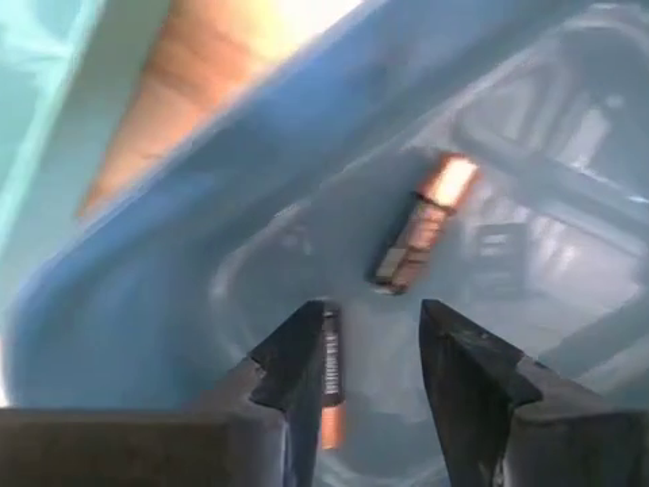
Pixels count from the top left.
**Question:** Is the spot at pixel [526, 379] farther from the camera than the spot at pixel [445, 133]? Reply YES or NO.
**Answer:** NO

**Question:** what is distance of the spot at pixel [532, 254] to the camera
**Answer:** About 147 mm

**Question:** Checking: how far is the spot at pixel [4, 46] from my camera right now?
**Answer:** About 157 mm

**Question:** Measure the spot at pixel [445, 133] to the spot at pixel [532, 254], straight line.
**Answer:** About 50 mm

